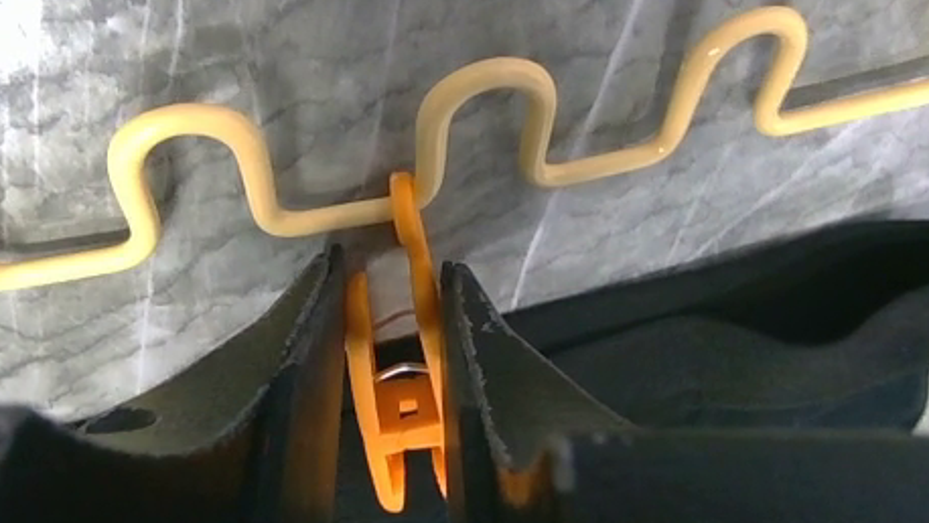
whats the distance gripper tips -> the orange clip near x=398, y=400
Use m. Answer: 0.027 meters.
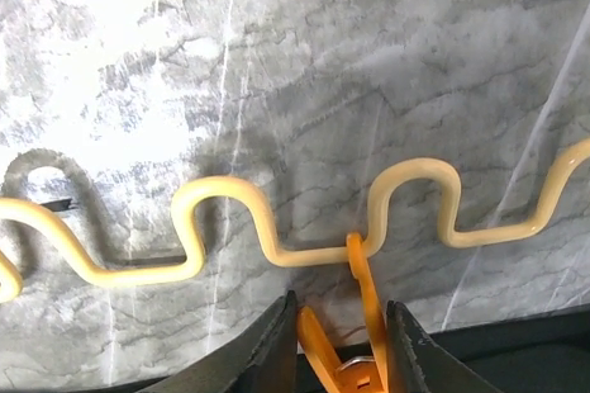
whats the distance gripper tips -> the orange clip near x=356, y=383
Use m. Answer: 0.025 meters.
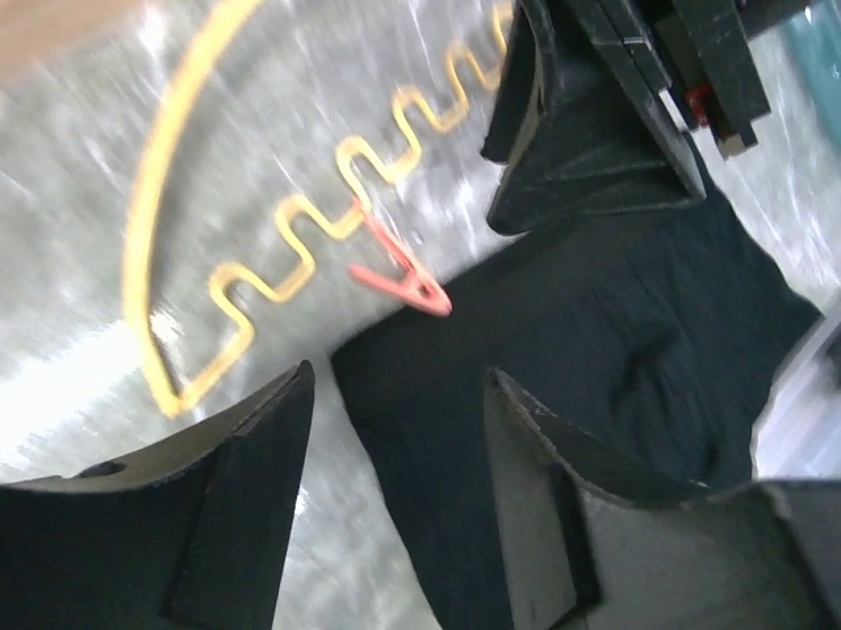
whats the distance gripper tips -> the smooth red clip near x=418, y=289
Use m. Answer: 0.147 meters.
